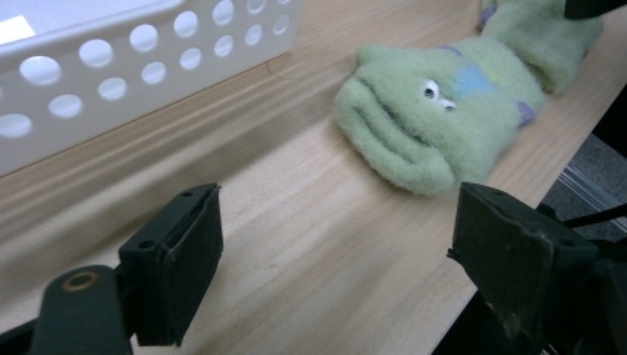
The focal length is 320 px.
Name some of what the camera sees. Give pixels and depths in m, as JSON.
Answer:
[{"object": "basket wall", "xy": [133, 67], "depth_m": 0.108}]

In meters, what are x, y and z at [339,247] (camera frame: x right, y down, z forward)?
(0.010, 0.027, 0.122)

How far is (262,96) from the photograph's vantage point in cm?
15.0

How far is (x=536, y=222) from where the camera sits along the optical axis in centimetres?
6.2

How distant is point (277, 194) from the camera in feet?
0.418

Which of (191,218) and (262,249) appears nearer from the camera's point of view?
(191,218)

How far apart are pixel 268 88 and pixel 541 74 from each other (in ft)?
0.536

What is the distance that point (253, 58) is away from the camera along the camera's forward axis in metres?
0.148

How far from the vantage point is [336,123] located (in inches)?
5.88

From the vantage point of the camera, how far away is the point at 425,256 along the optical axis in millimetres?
127

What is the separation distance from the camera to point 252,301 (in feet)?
0.350

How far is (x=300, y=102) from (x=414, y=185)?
0.213ft

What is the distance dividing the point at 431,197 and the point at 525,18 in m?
0.133

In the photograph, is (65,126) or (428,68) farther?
(428,68)

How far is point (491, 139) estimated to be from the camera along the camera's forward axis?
0.435ft

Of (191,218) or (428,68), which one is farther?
(428,68)

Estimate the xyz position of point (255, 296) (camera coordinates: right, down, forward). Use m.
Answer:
(-0.020, 0.040, 0.107)

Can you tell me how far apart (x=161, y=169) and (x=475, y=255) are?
0.358 ft
